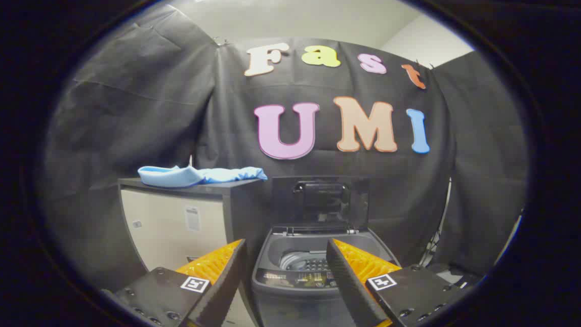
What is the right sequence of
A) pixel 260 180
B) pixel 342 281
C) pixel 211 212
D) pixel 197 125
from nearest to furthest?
pixel 342 281 < pixel 211 212 < pixel 260 180 < pixel 197 125

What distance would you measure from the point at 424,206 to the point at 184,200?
3.579ft

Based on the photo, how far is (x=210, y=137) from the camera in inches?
28.98

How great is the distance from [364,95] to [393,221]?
78.0 cm

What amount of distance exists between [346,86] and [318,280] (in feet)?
3.09

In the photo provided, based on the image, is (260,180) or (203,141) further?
(203,141)

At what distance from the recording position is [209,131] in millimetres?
734

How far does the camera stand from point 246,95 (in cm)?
80.9

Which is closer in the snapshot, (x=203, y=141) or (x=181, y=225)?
(x=181, y=225)

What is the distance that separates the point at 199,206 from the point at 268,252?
0.872 feet

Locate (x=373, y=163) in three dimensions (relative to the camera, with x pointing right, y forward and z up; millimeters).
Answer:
(402, 732, 8)

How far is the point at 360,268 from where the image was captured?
8.1 cm

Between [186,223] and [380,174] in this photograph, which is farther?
[380,174]

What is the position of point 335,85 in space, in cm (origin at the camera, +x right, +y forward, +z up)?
(23.4, 76.7, 47.6)

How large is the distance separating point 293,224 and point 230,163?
1.527 ft

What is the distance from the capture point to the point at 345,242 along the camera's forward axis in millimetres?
482

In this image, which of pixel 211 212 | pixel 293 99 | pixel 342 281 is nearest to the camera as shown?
pixel 342 281

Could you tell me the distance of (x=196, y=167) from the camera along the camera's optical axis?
28.09 inches

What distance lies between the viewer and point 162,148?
1.683 ft

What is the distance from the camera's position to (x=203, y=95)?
2.258ft

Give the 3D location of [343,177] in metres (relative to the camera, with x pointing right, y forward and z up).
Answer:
(0.184, 0.547, -0.055)

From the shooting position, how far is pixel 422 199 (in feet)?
2.29

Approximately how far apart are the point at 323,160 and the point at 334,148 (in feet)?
0.28
